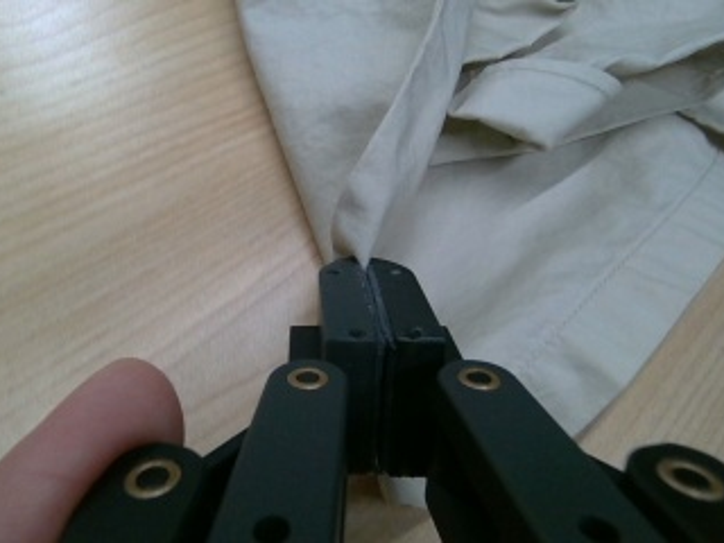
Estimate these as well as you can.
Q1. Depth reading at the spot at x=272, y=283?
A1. ~0.121 metres

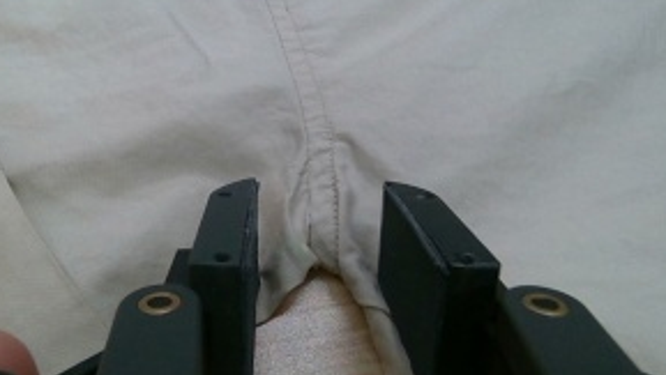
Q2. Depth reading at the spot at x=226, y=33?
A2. ~0.148 metres

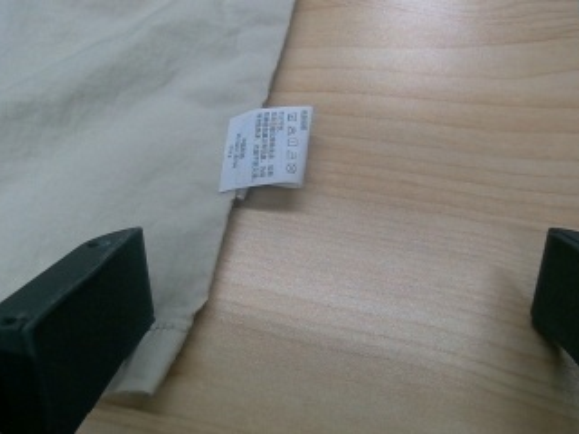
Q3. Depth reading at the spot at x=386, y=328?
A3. ~0.100 metres

